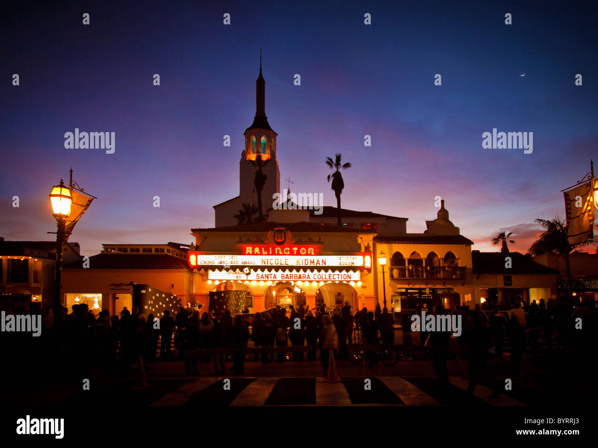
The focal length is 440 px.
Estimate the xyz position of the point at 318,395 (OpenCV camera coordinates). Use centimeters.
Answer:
(43, 375, 964)

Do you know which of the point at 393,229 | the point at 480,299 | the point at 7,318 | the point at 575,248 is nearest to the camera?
the point at 7,318

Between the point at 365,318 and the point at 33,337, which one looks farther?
the point at 365,318

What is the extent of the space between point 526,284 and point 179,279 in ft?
89.9

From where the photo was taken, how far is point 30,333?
13096mm

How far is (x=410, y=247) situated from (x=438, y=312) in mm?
21288

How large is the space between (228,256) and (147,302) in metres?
12.7

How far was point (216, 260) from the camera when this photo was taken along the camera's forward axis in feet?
96.2

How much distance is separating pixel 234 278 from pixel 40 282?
57.4ft

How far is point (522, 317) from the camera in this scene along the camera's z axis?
14543 mm

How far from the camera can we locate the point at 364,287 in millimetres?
30825

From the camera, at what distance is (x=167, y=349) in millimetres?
15558

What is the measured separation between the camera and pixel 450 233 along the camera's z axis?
4238 cm

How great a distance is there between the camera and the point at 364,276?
102 ft

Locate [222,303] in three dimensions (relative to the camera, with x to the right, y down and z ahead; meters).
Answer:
(-4.08, 4.26, 23.54)

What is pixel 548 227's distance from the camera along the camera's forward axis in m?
47.0

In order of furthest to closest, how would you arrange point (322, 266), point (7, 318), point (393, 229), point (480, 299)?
point (393, 229) → point (480, 299) → point (322, 266) → point (7, 318)

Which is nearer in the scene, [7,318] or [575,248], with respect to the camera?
[7,318]

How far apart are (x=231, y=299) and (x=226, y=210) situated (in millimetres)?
38644

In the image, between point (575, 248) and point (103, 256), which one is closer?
point (103, 256)

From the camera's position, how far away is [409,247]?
33.4 m

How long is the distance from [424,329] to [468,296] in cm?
2157

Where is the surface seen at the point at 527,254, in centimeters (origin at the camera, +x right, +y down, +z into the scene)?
(2745, 369, 5304)
